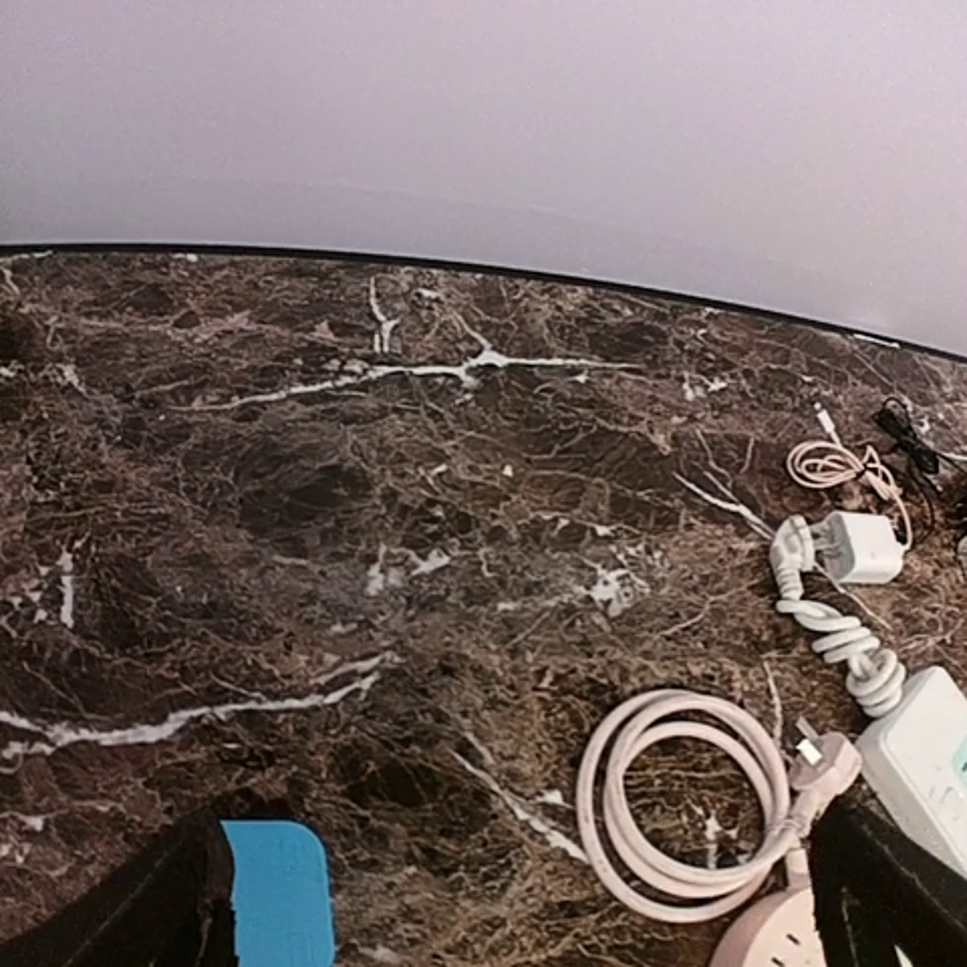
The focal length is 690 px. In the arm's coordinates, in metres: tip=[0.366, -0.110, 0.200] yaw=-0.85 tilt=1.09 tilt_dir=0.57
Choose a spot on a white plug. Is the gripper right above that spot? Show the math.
White plug: at (859, 544)
Spot straight below the gripper: (394, 904)
Gap right in the picture: about 0.255 m
Gap up in the picture: about 0.184 m
Picture right, in the arm's axes = (cos(yaw), sin(yaw)) = (cos(-0.85), sin(-0.85)) = (0.660, -0.751)
Picture up, in the arm's axes = (-sin(yaw), cos(yaw)) = (0.751, 0.660)
Move = gap right * picture right + gap up * picture up = 0.255 * (0.660, -0.751) + 0.184 * (0.751, 0.660) = (0.306, -0.070) m
Goal = tip + move = (0.366, -0.110) + (0.306, -0.070) = (0.672, -0.180) m
Distance to move = sqrt(0.306^2 + (-0.070)^2) = 0.314 m
Lined up (within 0.02 m)? 0.314 >= 0.02, so no
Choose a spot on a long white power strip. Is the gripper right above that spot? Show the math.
Long white power strip: at (935, 766)
Spot straight below the gripper: (394, 904)
Gap right in the picture: about 0.270 m
Gap up in the picture: about 0.047 m
Picture right, in the arm's axes = (cos(yaw), sin(yaw)) = (cos(-0.85), sin(-0.85)) = (0.660, -0.751)
Picture up, in the arm's axes = (-sin(yaw), cos(yaw)) = (0.751, 0.660)
Move = gap right * picture right + gap up * picture up = 0.270 * (0.660, -0.751) + 0.047 * (0.751, 0.660) = (0.213, -0.172) m
Goal = tip + move = (0.366, -0.110) + (0.213, -0.172) = (0.579, -0.282) m
Distance to move = sqrt(0.213^2 + (-0.172)^2) = 0.274 m
Lined up (within 0.02 m)? 0.274 >= 0.02, so no
